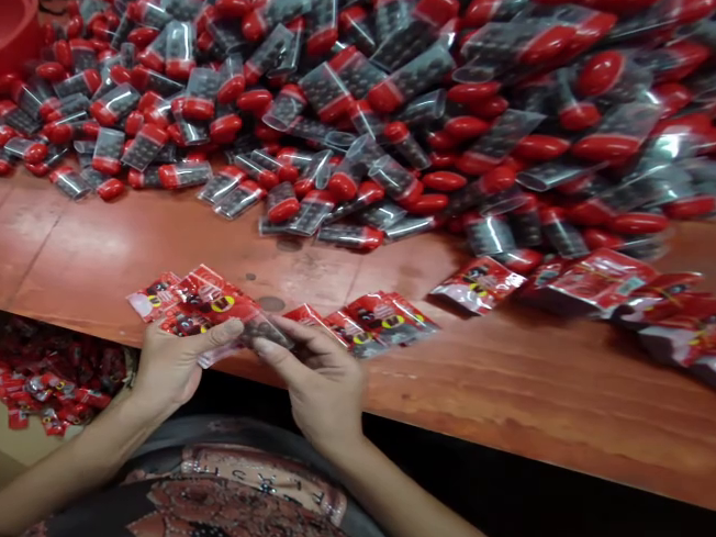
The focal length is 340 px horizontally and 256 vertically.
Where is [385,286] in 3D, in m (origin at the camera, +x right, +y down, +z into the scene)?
(0.028, 0.027, 0.453)

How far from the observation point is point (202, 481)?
0.694ft

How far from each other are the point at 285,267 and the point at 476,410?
268mm

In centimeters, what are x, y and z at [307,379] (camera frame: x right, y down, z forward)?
(-2.9, 10.7, 26.5)

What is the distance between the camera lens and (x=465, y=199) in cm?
48.6

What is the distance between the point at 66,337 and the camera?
53.7 centimetres

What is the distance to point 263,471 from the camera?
0.266m

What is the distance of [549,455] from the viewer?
16.77 inches

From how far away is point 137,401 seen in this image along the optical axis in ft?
0.704

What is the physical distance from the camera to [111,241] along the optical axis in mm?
383

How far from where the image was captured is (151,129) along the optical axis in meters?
0.415

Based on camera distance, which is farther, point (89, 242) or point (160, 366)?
point (89, 242)

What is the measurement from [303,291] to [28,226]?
396 millimetres

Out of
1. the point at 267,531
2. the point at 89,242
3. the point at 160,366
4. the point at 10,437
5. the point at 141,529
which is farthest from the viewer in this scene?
the point at 10,437

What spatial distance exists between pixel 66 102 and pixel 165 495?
0.636 metres

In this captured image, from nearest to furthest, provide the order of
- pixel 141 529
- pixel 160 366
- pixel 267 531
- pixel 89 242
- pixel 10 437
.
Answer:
pixel 141 529 < pixel 267 531 < pixel 160 366 < pixel 89 242 < pixel 10 437

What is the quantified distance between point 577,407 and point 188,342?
0.397 metres

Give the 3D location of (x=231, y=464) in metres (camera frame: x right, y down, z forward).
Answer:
(-0.089, 0.219, 0.262)

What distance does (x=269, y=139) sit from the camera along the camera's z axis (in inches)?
19.03

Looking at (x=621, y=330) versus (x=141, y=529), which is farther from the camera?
(x=621, y=330)

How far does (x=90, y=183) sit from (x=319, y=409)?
1.530 ft

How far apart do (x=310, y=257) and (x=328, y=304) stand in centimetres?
7.8
